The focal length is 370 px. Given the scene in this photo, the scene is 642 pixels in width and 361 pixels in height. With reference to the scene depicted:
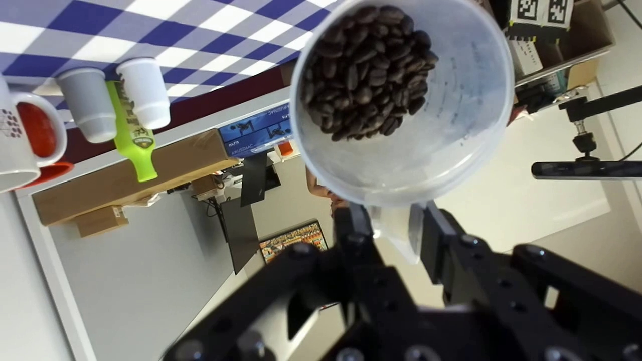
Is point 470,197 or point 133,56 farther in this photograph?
point 470,197

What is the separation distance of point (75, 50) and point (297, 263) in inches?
12.68

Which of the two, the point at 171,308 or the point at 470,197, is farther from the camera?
the point at 470,197

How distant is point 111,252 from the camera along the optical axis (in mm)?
1264

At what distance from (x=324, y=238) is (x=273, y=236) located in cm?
45.2

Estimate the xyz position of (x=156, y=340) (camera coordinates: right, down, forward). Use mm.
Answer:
(-634, 619, 1422)

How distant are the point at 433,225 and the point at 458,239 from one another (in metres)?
0.014

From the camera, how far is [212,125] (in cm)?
80.9

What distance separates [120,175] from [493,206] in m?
3.084

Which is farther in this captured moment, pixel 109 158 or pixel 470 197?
pixel 470 197

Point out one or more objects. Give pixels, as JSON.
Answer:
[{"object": "clear jug", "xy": [466, 101]}]

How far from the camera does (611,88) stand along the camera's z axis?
2.843 metres

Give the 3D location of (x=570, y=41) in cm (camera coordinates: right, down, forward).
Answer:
(176.1, -97.7, 260.1)

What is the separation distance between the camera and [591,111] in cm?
66.6

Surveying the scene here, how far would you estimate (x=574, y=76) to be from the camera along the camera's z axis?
275.6 centimetres

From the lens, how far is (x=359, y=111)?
0.162 metres

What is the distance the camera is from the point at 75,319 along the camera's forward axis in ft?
3.330

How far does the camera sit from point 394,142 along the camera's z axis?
0.564 feet
